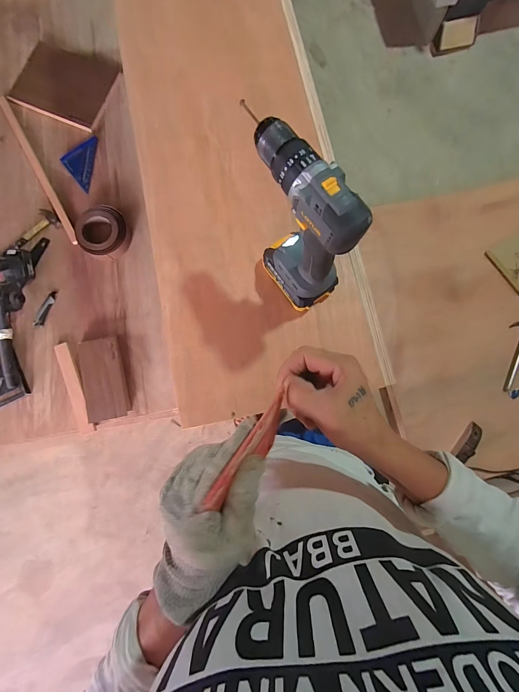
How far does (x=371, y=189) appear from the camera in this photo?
146.1 centimetres

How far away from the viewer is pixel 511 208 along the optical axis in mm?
1284

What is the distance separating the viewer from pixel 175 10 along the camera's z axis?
23.66 inches

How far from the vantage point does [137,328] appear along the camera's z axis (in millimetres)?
1203

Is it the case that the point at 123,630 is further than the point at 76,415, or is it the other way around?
the point at 76,415

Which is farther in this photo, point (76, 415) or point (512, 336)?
point (512, 336)

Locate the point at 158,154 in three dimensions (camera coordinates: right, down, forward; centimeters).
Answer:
(-17.4, -33.1, 53.3)

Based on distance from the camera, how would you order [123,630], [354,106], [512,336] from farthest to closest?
1. [354,106]
2. [512,336]
3. [123,630]

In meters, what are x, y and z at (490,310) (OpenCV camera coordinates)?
(0.958, -0.149, 1.278)

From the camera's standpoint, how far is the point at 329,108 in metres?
1.432

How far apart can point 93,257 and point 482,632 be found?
138.1 centimetres

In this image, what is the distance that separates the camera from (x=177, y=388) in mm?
478

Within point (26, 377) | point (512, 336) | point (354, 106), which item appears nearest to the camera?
point (26, 377)

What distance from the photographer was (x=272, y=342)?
19.44 inches

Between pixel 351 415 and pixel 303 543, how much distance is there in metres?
0.115

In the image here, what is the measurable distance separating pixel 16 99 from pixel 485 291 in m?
2.031

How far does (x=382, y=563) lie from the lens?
0.222 meters

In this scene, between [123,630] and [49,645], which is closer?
[123,630]

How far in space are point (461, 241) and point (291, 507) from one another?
4.591ft

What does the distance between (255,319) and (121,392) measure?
0.827 m

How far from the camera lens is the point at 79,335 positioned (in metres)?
1.176

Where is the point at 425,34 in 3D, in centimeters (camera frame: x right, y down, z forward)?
(77.6, -145.6, 144.1)

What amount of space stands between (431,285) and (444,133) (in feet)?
2.598
